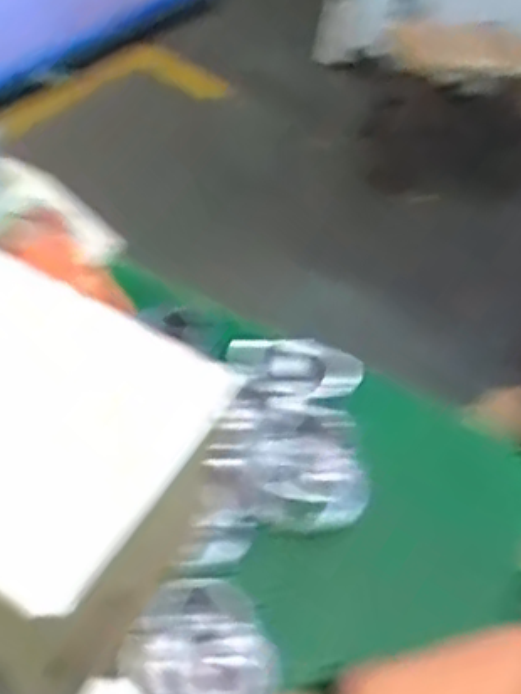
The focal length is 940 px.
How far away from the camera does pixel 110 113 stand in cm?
201.3

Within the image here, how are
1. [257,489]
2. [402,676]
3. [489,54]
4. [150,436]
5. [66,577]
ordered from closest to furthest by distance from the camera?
[66,577]
[150,436]
[402,676]
[257,489]
[489,54]

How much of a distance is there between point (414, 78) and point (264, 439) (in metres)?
1.571

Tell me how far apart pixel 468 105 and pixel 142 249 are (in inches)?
33.11

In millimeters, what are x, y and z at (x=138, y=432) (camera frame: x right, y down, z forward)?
(-38, 26, 294)

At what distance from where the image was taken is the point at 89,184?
2122 mm

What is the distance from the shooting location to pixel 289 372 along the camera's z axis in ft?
2.592

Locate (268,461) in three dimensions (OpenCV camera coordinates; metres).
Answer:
(0.004, 0.083, 0.719)

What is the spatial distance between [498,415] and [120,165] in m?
0.965

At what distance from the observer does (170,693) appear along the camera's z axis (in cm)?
59.7

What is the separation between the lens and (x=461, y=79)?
2138 mm

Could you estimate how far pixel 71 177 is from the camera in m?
2.081

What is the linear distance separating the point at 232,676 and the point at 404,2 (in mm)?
2067

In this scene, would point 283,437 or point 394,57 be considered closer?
point 283,437

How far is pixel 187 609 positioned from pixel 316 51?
1.675 metres

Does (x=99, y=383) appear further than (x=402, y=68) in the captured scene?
No

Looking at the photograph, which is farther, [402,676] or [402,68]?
[402,68]

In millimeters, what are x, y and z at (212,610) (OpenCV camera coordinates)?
(-32, 167, 627)

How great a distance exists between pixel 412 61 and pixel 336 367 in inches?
56.42

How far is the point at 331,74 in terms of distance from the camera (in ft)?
7.027

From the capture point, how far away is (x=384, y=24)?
199.4 centimetres

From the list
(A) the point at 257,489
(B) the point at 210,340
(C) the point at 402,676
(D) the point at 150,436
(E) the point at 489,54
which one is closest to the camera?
(D) the point at 150,436

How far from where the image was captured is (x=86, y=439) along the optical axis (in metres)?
0.290
